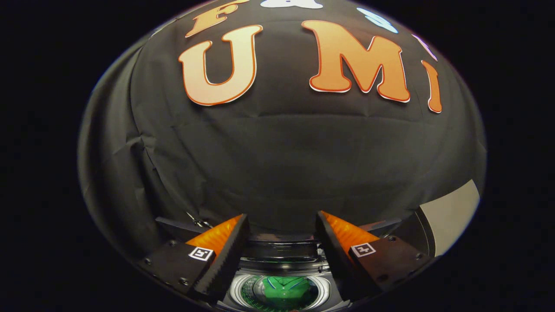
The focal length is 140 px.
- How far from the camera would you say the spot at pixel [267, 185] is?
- around 49.8 centimeters
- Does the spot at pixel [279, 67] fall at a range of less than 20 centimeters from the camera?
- no
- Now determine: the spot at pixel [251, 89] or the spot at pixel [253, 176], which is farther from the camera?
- the spot at pixel [253, 176]
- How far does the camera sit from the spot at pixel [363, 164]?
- around 42.8 centimeters
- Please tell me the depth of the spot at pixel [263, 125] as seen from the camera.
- around 38.6 centimeters
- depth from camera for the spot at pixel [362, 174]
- around 44.7 centimeters
